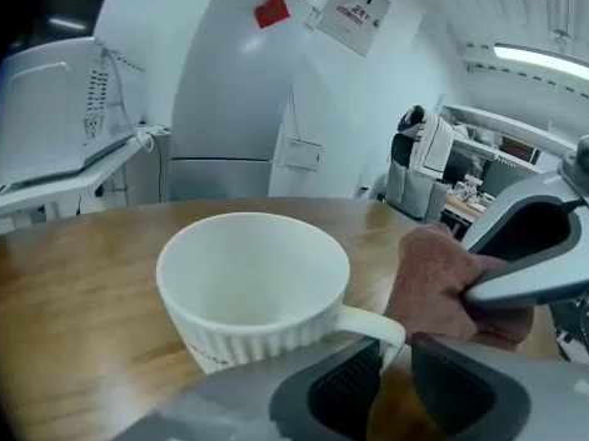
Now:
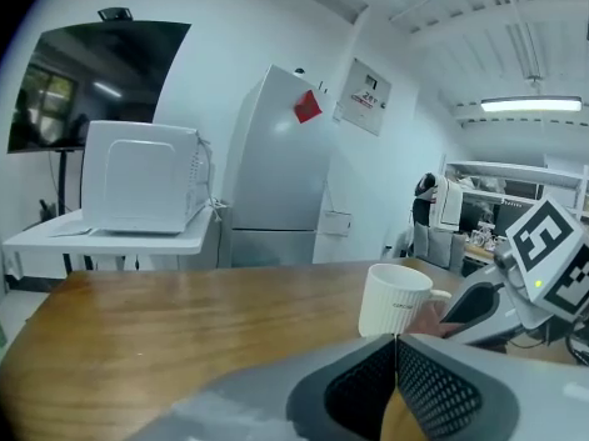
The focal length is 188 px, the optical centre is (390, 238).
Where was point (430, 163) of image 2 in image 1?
[423, 100]
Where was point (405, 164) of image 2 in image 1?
[393, 95]
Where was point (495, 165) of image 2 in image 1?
[496, 117]
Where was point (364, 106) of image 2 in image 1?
[352, 21]
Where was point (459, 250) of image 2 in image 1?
[439, 201]
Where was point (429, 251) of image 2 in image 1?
[404, 197]
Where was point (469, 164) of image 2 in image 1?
[467, 110]
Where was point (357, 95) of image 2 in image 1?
[344, 7]
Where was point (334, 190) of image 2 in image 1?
[303, 116]
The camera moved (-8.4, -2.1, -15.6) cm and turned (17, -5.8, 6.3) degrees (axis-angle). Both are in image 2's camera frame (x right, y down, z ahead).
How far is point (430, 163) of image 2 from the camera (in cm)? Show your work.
In image 1: (423, 100)
Lens distortion: too large to triangulate
Depth: about 258.3 cm
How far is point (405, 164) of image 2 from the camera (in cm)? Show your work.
In image 1: (393, 95)
Lens distortion: too large to triangulate
Depth: about 211.5 cm
